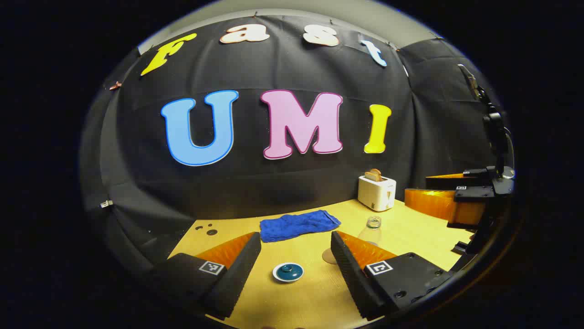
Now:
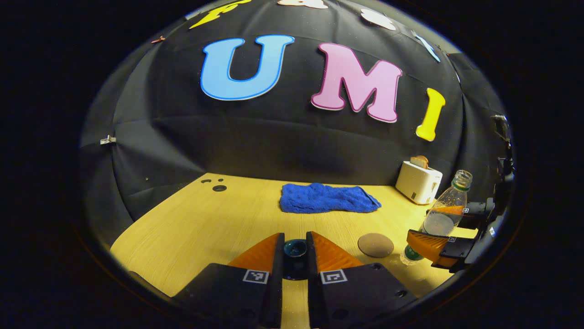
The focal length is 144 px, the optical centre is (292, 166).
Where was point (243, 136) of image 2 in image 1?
[218, 189]
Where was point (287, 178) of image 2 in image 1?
[263, 213]
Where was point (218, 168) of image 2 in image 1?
[204, 215]
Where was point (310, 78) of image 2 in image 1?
[258, 132]
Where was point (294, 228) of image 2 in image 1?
[274, 253]
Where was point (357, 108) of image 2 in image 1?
[303, 150]
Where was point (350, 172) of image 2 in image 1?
[314, 196]
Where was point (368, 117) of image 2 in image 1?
[315, 153]
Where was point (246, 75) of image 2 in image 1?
[206, 141]
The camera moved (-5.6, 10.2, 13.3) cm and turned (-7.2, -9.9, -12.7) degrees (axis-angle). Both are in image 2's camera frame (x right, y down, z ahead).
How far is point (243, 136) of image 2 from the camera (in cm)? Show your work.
Match in image 1: (218, 189)
Lens distortion: too large to triangulate
Depth by eye ≈ 49.3 cm
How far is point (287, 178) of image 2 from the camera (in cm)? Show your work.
Match in image 1: (263, 213)
Lens distortion: too large to triangulate
Depth by eye ≈ 60.2 cm
